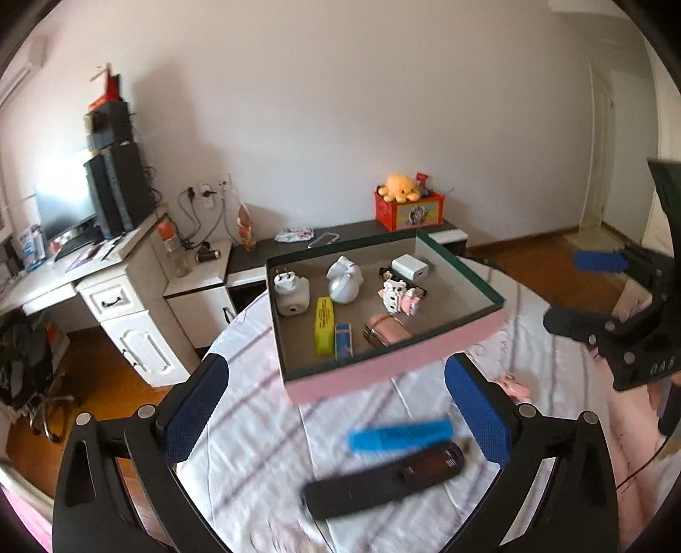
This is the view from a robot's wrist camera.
What's the 3D distance pixel [454, 90] to pixel [476, 337]?
a) 152.4 cm b) 50.6 cm c) 73.1 cm d) 105.5 cm
-> a
How far off is pixel [476, 337] from whoever took this picture?
a) 29.2 cm b) 63.8 cm c) 13.4 cm
-> a
Pixel [454, 90] — depth?
a) 239.3 cm b) 51.8 cm c) 111.3 cm
-> c
ok so pixel [480, 213] and pixel [134, 361], which one is further away from the camera in this shot
a) pixel [480, 213] b) pixel [134, 361]
-> a
How far does the camera sit from pixel [237, 181]?
a) 115.1 cm b) 22.2 cm c) 38.5 cm d) 66.5 cm
-> a
How far back from the lens is pixel [122, 170]?
a) 72.4 cm b) 122.2 cm c) 206.1 cm d) 42.9 cm
-> a
What's the distance to pixel [363, 120] from the camera position?
a) 31.0 cm b) 59.4 cm c) 113.7 cm
-> c
